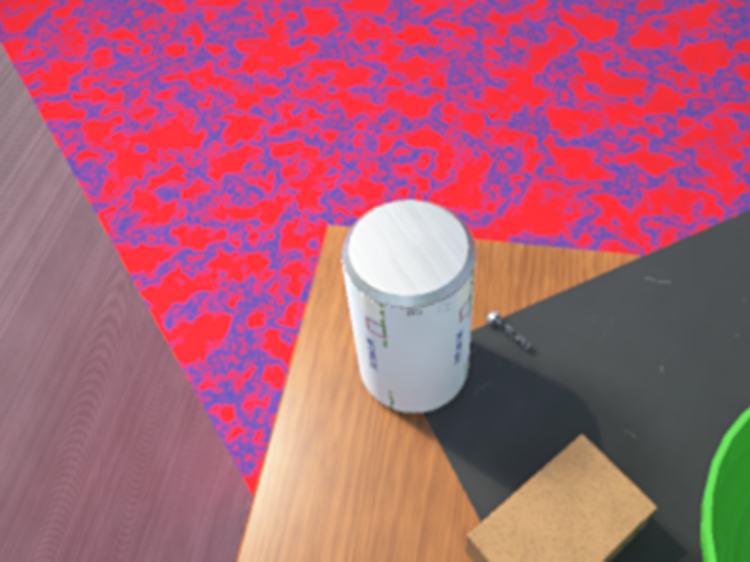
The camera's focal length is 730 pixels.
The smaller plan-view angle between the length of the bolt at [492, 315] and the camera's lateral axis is 47°.
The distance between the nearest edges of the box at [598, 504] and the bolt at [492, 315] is 0.068m.
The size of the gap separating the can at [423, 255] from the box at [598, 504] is 0.068m.
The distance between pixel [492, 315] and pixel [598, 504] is 0.132m.
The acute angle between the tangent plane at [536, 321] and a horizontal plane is 0°.
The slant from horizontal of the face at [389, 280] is 0°.
